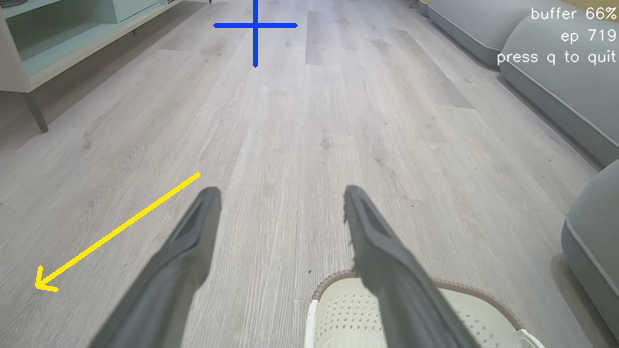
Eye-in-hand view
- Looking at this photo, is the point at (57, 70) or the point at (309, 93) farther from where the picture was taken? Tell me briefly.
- The point at (309, 93).
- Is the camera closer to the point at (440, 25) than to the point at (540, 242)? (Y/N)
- N
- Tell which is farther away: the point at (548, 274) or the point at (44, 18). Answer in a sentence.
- I think the point at (44, 18).
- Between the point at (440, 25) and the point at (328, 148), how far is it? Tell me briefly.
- Straight line: 195.0 cm.
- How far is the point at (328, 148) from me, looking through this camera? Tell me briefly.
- Looks like 100.1 cm.
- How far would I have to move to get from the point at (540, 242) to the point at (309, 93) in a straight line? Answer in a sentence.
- That's roughly 91.6 cm.
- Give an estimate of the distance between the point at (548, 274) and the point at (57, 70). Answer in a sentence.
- I'd say 139.6 cm.
